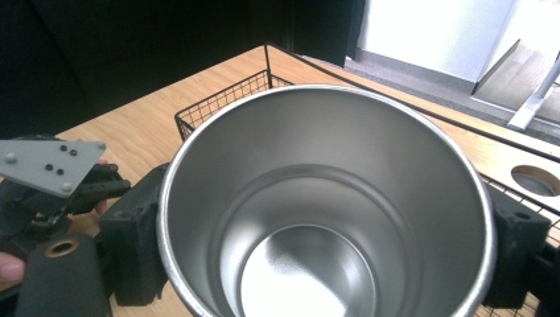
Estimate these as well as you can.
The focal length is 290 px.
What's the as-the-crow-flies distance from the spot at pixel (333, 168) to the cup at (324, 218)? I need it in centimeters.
2.4 centimeters
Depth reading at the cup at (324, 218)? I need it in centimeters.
12.0 centimeters
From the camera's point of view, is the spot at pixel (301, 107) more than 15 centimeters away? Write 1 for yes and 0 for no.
0
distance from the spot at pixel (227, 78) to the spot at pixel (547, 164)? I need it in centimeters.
50.5 centimeters
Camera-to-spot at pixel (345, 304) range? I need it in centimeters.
9.9 centimeters
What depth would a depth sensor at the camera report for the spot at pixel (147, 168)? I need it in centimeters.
38.2 centimeters
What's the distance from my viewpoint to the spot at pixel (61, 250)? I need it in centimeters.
6.1 centimeters
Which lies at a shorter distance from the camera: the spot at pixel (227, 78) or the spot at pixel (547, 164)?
The spot at pixel (547, 164)
